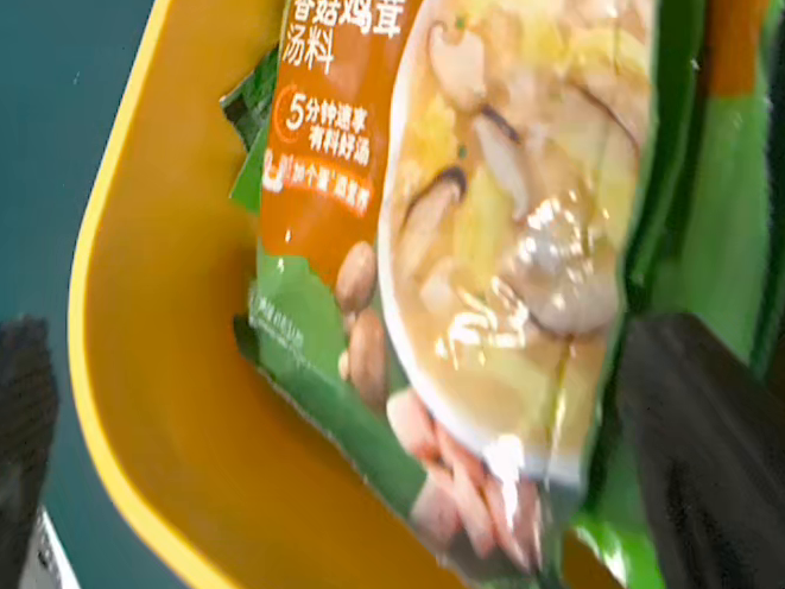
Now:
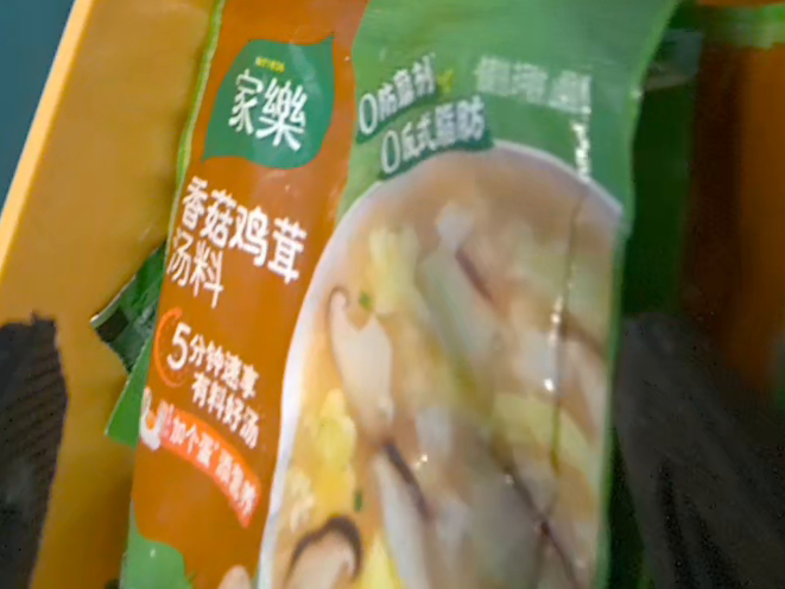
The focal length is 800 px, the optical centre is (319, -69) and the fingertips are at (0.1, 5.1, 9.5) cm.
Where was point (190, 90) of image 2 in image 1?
out of view
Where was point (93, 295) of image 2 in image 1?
[219, 83]
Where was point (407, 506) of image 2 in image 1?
[502, 139]
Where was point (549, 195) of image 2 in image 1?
out of view
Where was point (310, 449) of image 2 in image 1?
[417, 142]
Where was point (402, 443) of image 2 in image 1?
[494, 104]
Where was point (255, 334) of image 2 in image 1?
[364, 83]
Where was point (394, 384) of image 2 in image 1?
[487, 70]
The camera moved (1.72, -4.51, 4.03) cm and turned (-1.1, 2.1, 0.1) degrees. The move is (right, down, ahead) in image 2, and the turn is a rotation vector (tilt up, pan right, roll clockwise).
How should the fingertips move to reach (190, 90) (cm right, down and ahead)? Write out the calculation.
Match in image 1: out of view, so can't triangulate
Estimated depth ≈ 20.7 cm
Right of the camera ≈ -3.3 cm
Down from the camera ≈ 3.8 cm
From the fingertips = (right, down, depth) - fingertips = (-3.3, 3.8, 20.7) - (0.1, 5.1, 9.5) = (-3.4, -1.3, 11.2) cm
If I closed now, would that point be between the fingertips? no
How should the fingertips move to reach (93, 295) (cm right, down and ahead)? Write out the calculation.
Match in image 1: (219, 83)
Lens distortion: small
Corrected for the turn = (219, 83) rotated by (1.1, -2.1, -0.1) degrees = (190, 68)
Parallax in y = 68 - 295 = -227 px
Pixels from centre = 68 - (-69) = 137 px
Depth = (focal length · move down - pixels from centre · move ahead) / parallax = (800 · (-4.51) - 137 · 4.03) / (-227) = (-3608 - 552.11) / (-227) = -4160.11 / (-227) = 18.3 cm
Right of the camera ≈ -5.2 cm
Down from the camera ≈ 7.8 cm
From the fingertips = (right, down, depth) - fingertips = (-5.2, 7.8, 18.3) - (0.1, 5.1, 9.5) = (-5.3, 2.7, 8.8) cm
If I closed now, would that point be between the fingertips? no
